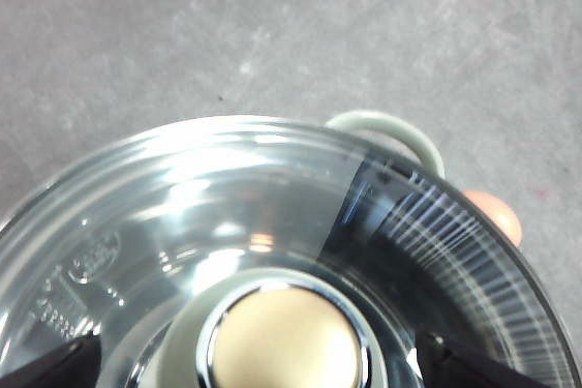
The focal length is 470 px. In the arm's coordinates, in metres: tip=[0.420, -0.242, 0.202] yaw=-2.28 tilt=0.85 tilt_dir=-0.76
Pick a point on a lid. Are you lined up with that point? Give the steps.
Lid: pixel (153, 228)
Going straight down, the gripper lands at: (258, 343)
Gap right in the picture ≈ -0.045 m
Gap up in the picture ≈ 0.073 m
Picture right, in the arm's axes = (cos(yaw), sin(yaw)) = (cos(-2.28), sin(-2.28)) = (-0.651, -0.759)
Picture up, in the arm's axes = (-sin(yaw), cos(yaw)) = (0.759, -0.651)
Move = gap right × picture right + gap up × picture up = -0.045 × (-0.651, -0.759) + 0.073 × (0.759, -0.651) = (0.085, -0.013) m
Target = tip + move = (0.420, -0.242) + (0.085, -0.013) = (0.505, -0.255) m
Length of the move = √(0.085² + (-0.013)²) = 0.086 m
Lined up (within 0.02 m)? 0.086 ≥ 0.02, so no
